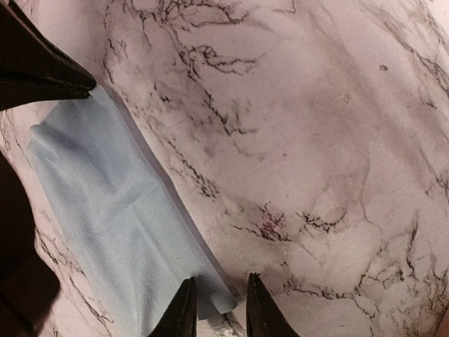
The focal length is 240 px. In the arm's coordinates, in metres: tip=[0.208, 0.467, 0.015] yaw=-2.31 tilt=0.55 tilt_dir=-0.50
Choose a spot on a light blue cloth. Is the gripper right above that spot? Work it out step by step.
Light blue cloth: at (136, 246)
Where the gripper would land: (222, 287)
Gap right in the image ≈ -0.038 m
Gap up in the image ≈ 0.018 m
Image right, in the arm's axes = (cos(yaw), sin(yaw)) = (cos(-2.31), sin(-2.31)) = (-0.674, -0.739)
Image up, in the arm's axes = (-sin(yaw), cos(yaw)) = (0.739, -0.674)
Move = gap right * image right + gap up * image up = -0.038 * (-0.674, -0.739) + 0.018 * (0.739, -0.674) = (0.039, 0.016) m
Target = tip + move = (0.208, 0.467) + (0.039, 0.016) = (0.247, 0.483) m
Distance to move = sqrt(0.039^2 + 0.016^2) = 0.042 m
Lined up (within 0.02 m)? 0.042 >= 0.02, so no
